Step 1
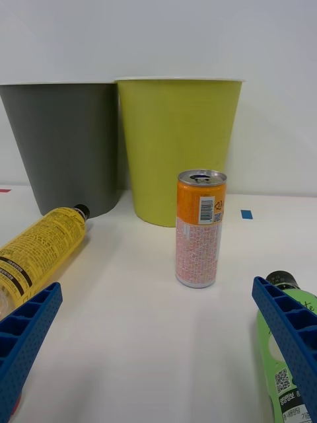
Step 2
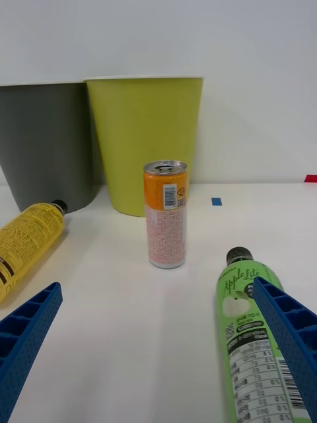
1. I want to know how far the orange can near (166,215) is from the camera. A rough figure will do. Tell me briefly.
Maybe 30 centimetres.
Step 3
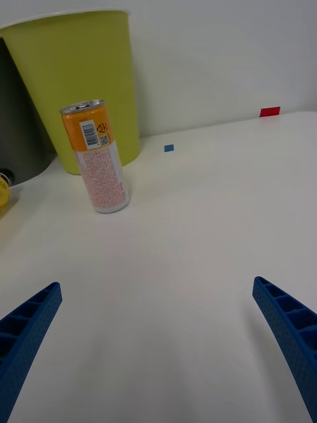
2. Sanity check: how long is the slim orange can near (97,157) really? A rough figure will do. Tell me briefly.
Roughly 14 centimetres at its longest.
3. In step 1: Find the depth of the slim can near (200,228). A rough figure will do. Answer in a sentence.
It's about 27 centimetres away.
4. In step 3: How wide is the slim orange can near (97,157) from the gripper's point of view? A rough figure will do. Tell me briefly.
Around 5 centimetres, I'd say.
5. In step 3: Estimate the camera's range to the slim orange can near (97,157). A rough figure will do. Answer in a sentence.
The depth is 30 centimetres.
